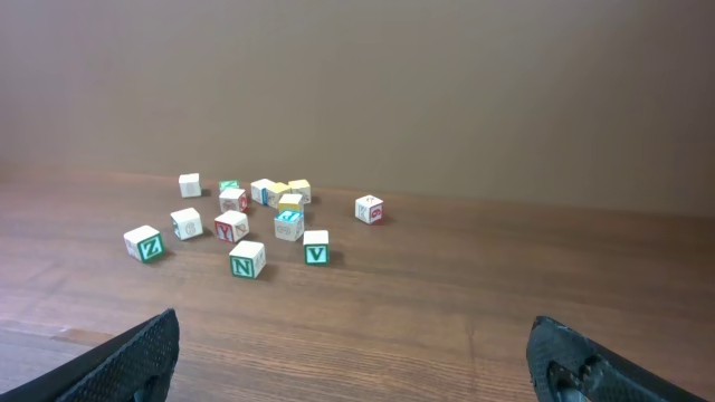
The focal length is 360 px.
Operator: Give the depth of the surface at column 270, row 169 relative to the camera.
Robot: Estimated at 26.0 in.
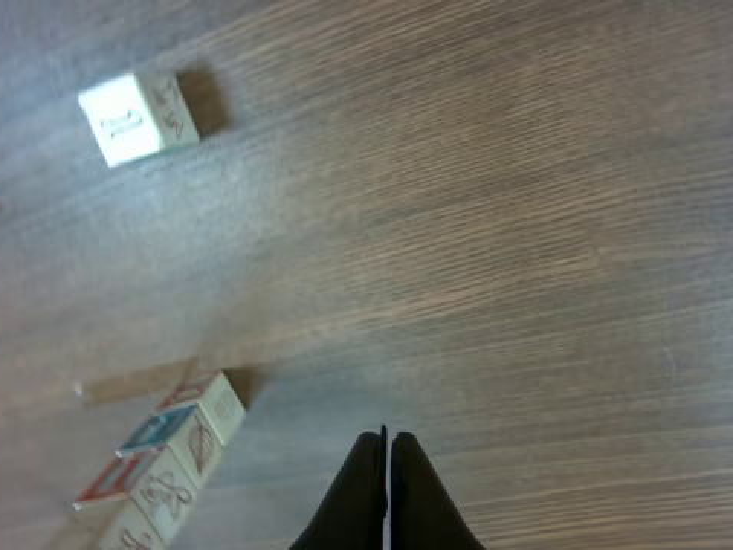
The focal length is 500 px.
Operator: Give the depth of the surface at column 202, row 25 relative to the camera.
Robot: Estimated at 8.4 in.
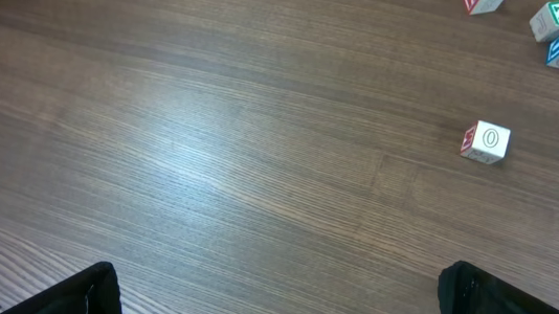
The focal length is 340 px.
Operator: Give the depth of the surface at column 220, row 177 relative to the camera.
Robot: Estimated at 14.5 in.
